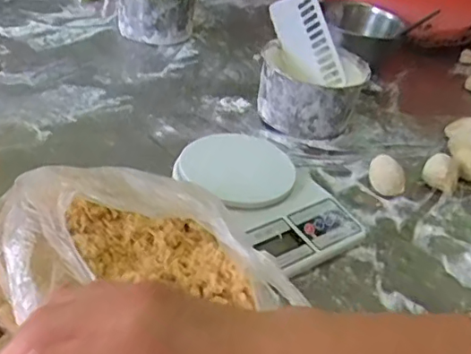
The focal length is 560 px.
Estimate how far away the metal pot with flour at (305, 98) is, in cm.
79.8
